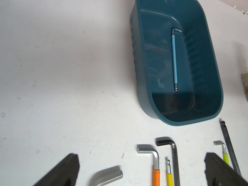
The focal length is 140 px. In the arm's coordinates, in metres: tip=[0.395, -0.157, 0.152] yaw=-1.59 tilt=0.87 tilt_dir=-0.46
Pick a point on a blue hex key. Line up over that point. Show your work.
Blue hex key: at (174, 58)
Going straight down, the gripper lands at: (102, 140)
Error right in the image ~ 0.144 m
Error up in the image ~ 0.157 m
Image right, in the arm's axes = (cos(yaw), sin(yaw)) = (cos(-1.59), sin(-1.59)) = (-0.019, -1.000)
Image up, in the arm's axes = (-sin(yaw), cos(yaw)) = (1.000, -0.019)
Move = error right * image right + error up * image up = 0.144 * (-0.019, -1.000) + 0.157 * (1.000, -0.019) = (0.154, -0.147) m
Goal = tip + move = (0.395, -0.157) + (0.154, -0.147) = (0.549, -0.304) m
Length of the move = sqrt(0.154**2 + (-0.147)**2) = 0.213 m
Lined up before the move (within 0.02 m)? 0.213 >= 0.02, so no
